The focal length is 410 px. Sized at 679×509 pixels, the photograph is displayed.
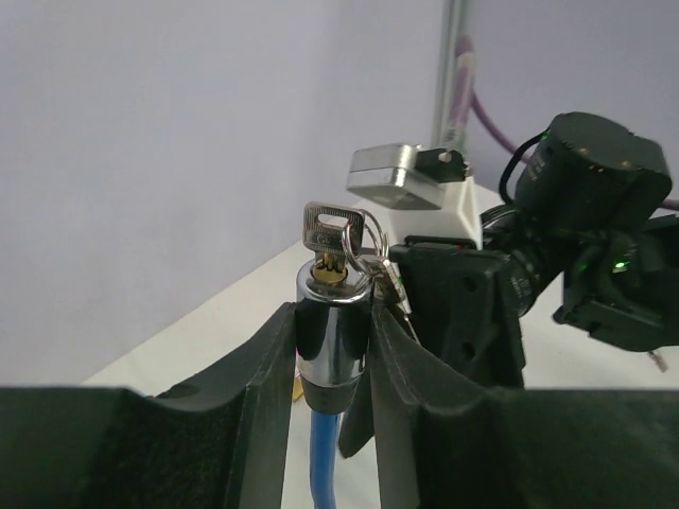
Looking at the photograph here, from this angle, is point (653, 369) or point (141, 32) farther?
point (653, 369)

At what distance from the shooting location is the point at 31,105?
387mm

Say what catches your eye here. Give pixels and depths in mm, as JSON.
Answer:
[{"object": "silver key", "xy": [334, 232], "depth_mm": 120}]

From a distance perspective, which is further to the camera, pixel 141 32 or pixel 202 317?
pixel 202 317

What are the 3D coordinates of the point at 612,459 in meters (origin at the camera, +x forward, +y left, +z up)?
(0.031, -0.021, -0.015)

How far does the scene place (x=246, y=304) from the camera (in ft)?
2.183

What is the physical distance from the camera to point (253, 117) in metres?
0.567

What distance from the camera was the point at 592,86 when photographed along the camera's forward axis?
0.659 metres

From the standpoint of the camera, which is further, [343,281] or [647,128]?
[647,128]

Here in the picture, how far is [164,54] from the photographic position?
1.469 feet

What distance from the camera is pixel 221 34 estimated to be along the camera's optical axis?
1.573 ft

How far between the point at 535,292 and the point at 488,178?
70.9 centimetres

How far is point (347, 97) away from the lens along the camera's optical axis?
2.209 feet

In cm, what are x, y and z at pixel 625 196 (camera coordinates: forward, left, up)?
(22.5, -15.6, 3.5)

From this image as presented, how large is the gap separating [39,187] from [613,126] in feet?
1.677

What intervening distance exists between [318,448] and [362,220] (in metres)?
0.099

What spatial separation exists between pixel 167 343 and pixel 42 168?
301 mm

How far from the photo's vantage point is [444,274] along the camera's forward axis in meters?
0.215
